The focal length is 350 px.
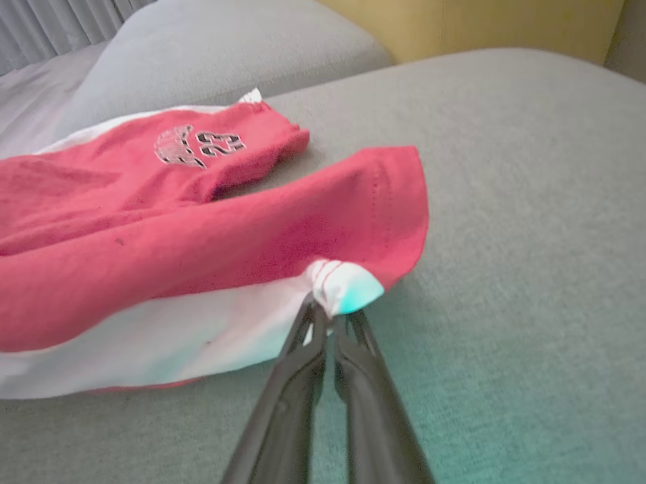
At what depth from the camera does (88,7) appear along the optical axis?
9.398 feet

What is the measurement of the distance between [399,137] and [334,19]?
527 millimetres

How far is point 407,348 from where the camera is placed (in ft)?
0.456

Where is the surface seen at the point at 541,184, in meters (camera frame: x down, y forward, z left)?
(-0.032, 0.196, -0.121)

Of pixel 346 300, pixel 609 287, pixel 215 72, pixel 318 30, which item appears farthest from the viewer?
pixel 318 30

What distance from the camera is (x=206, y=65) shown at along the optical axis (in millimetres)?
562

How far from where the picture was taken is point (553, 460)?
0.107 metres

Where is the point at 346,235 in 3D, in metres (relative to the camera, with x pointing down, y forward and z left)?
(-0.002, 0.111, -0.008)

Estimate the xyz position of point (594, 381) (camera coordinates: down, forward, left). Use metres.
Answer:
(0.051, 0.121, -0.099)

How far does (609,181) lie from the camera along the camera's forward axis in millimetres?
191

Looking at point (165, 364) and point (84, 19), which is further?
point (84, 19)

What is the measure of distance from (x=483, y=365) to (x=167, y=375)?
12.2cm

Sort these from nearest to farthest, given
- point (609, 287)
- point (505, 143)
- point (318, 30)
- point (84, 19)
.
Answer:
1. point (609, 287)
2. point (505, 143)
3. point (318, 30)
4. point (84, 19)

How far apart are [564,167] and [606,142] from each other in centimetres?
4.4

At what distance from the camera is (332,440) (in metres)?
0.121

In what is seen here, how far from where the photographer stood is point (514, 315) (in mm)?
142

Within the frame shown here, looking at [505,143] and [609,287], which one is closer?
[609,287]

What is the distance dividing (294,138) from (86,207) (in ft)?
0.431

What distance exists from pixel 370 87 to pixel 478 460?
312 mm

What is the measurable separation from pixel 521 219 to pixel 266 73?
471mm

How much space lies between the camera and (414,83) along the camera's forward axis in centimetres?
32.7

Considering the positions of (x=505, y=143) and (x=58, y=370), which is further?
(x=505, y=143)

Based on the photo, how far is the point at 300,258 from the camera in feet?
0.380
